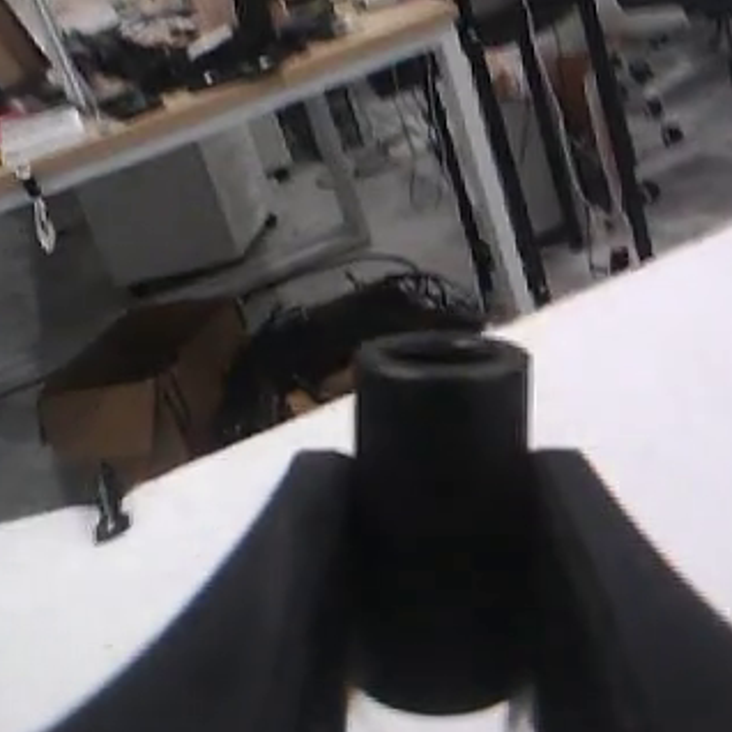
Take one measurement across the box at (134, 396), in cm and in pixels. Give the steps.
Physical span: about 37.0 cm
Edge pixels: (42, 436), (235, 354)
Span in pixels = sqrt((235 - 42)^2 + (436 - 354)^2) = 210 px
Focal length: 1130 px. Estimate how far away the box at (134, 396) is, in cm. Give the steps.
Distance from the camera = focal length * physical span / span in pixels = 1130 * 37.0 / 210 = 199.1 cm
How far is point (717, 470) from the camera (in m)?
0.57
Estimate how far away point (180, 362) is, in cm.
204.2
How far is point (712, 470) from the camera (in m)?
0.57
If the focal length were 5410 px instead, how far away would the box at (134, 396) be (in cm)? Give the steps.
Distance from the camera = focal length * physical span / span in pixels = 5410 * 37.0 / 210 = 953.2 cm
